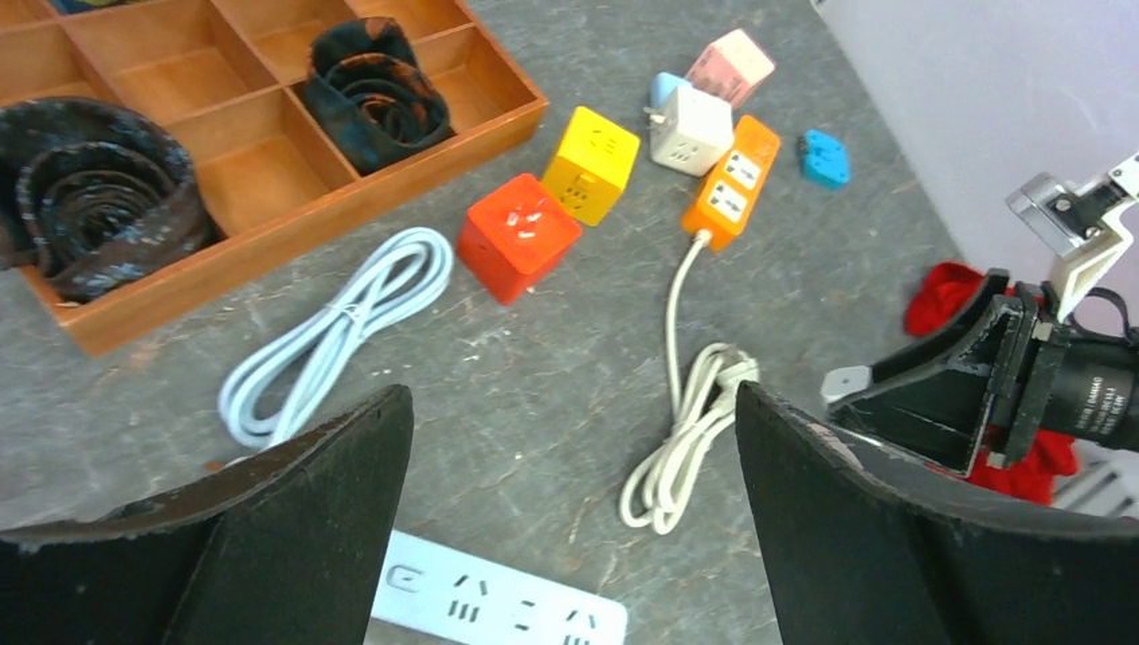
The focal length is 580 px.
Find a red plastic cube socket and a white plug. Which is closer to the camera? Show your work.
Red plastic cube socket: at (520, 234), depth ~ 39.2 cm
White plug: at (689, 133), depth ~ 51.6 cm
Depths: 39.2 < 51.6
Closer: red plastic cube socket
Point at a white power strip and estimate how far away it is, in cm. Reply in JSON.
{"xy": [457, 597], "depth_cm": 32.0}
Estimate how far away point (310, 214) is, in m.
0.351
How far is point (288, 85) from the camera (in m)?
0.374
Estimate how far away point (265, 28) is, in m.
0.424
